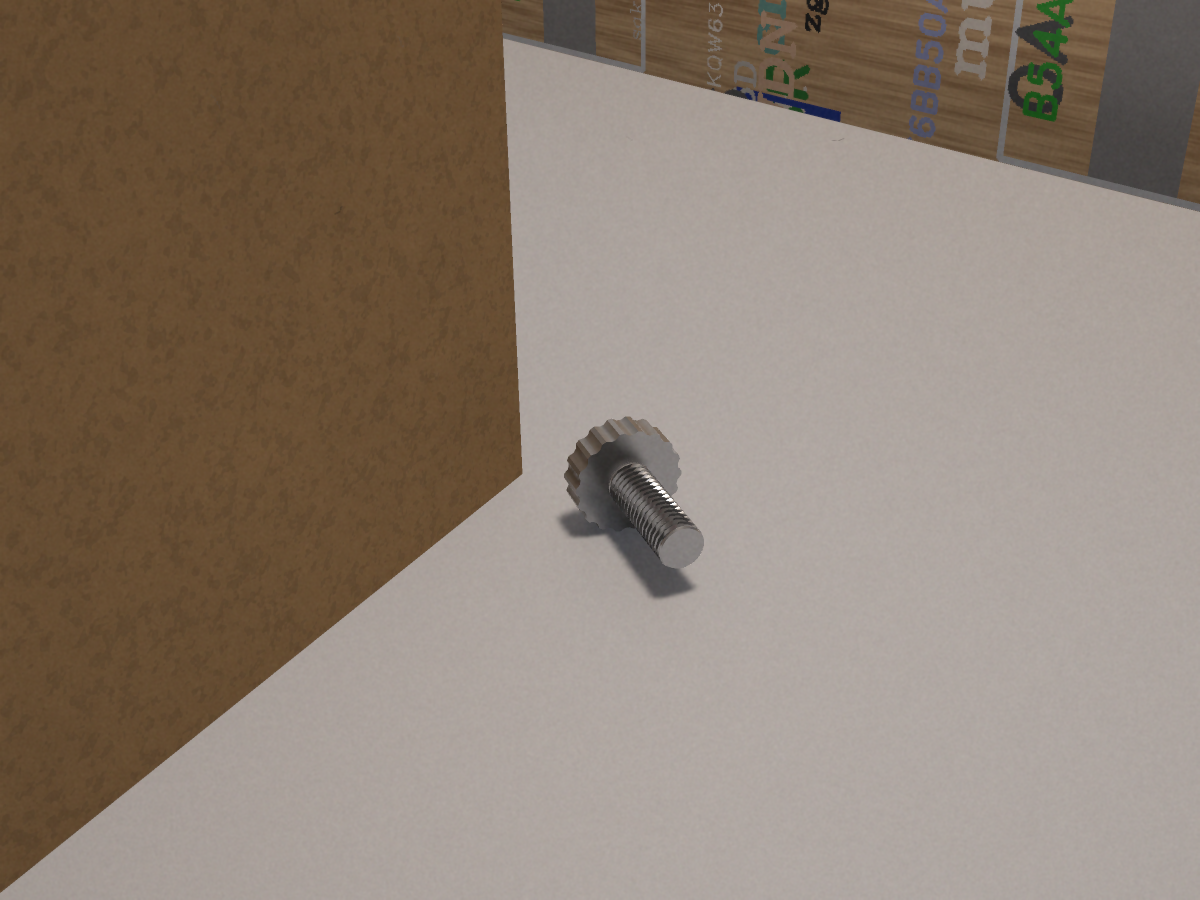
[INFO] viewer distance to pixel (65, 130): 0.204 meters.
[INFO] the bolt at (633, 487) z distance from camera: 0.301 meters.
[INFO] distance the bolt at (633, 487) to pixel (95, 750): 0.115 meters.
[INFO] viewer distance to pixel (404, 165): 0.270 meters.
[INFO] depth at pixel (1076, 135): 0.553 meters.
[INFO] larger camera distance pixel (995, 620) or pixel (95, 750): Pixel (995, 620).
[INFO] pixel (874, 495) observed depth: 0.327 meters.
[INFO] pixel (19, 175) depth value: 0.199 meters.
